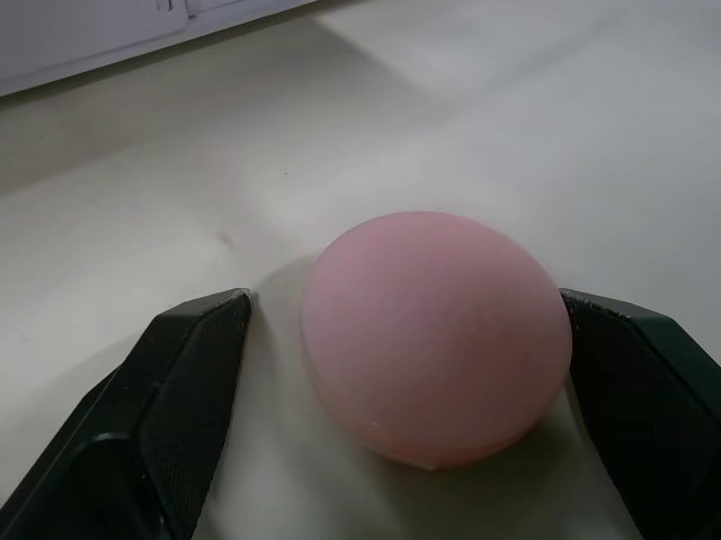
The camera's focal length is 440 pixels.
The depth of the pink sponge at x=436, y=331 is 8.2 cm.
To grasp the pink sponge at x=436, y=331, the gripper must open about 5.4 cm.
